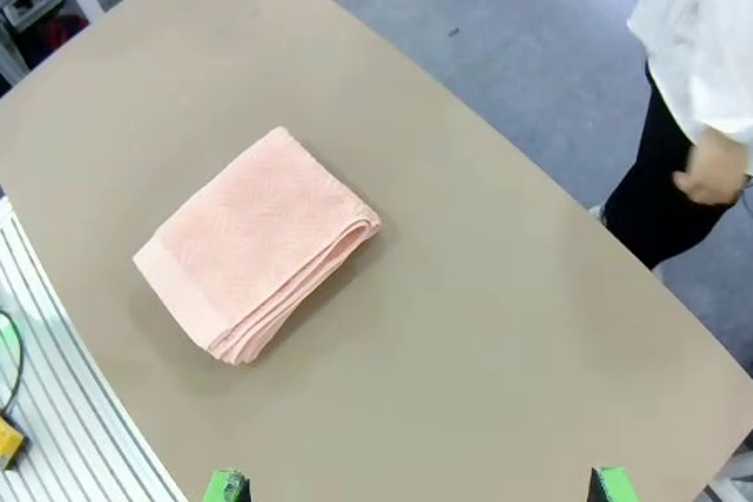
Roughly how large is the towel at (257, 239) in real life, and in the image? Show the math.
Actual size ≈ 24.5 cm
Edge pixels: (178, 322), (324, 170)
Apparent size = √((324 − 178)² + (322 − 170)²) = 211 px
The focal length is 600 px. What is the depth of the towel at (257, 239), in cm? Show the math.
Distance from the camera = focal length × actual size / apparent size = 600 × 24.5 / 211 = 69.7 cm
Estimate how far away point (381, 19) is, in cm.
196.3
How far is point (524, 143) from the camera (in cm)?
176.2
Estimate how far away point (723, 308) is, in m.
1.603
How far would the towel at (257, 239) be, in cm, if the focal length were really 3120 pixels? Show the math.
Distance from the camera = focal length × actual size / apparent size = 3120 × 24.5 / 211 = 362.3 cm
